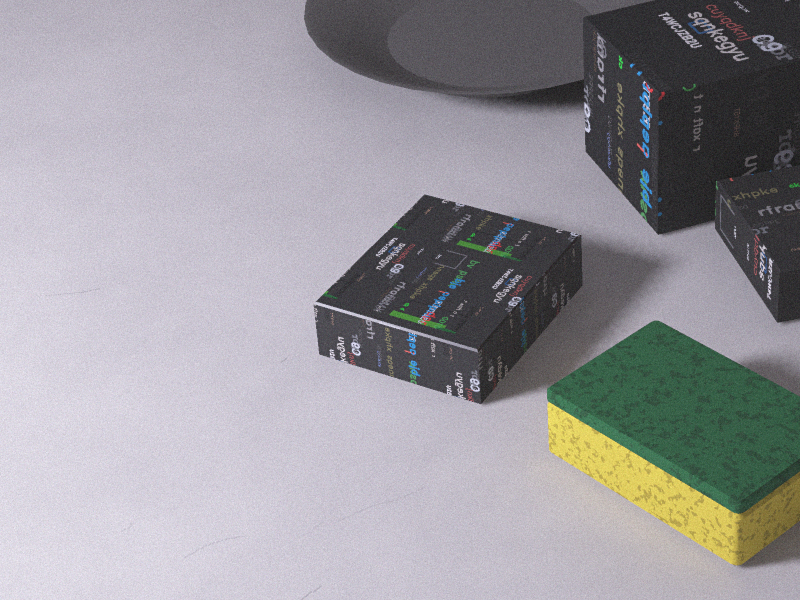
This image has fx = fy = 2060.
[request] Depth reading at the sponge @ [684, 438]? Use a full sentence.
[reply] The sponge @ [684, 438] is at a depth of 0.745 meters.
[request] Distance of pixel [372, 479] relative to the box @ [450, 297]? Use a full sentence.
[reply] Going straight from the box @ [450, 297] to pixel [372, 479] covers 0.089 meters.
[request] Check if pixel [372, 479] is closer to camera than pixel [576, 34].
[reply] yes
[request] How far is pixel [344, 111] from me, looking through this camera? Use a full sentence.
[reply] Measured from the camera, pixel [344, 111] is 1.016 meters away.
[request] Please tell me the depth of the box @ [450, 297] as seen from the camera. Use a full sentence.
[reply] The camera sees the box @ [450, 297] at a depth of 0.834 meters.
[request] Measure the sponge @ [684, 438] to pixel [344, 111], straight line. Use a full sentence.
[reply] The distance separating the sponge @ [684, 438] and pixel [344, 111] is roughly 0.333 meters.
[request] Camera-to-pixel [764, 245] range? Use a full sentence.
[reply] The z-distance from the camera to pixel [764, 245] is 0.849 meters.
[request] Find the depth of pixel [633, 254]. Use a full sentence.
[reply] In this image, the depth of pixel [633, 254] is roughly 0.898 meters.
